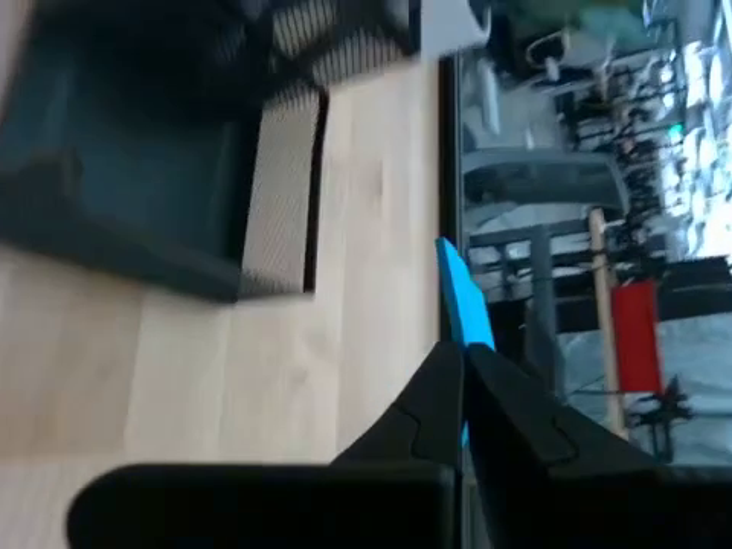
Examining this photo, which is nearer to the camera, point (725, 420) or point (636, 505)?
point (636, 505)

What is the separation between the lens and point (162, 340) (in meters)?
0.21

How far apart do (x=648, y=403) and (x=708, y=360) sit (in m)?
1.59

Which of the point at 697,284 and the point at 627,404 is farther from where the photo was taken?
the point at 697,284

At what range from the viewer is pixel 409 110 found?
0.45 m

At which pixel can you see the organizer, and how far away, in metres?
[136,183], 0.205 metres

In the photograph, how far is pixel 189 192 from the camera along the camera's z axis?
0.23 m

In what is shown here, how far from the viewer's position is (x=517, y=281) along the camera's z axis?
260.9 centimetres

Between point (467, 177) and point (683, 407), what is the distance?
1.83 metres

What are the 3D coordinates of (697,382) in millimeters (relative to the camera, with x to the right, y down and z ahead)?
(2498, 811, 3470)

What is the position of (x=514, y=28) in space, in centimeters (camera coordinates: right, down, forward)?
(90.7, -149.9, 291.5)

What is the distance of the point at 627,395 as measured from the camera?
7.226 feet

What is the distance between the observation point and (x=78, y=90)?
18.9 cm

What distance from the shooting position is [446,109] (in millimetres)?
509

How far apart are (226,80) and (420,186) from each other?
24.9 centimetres

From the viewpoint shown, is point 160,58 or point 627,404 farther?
point 627,404

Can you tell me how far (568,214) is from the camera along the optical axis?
8.247 feet

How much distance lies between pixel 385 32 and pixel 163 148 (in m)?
0.11
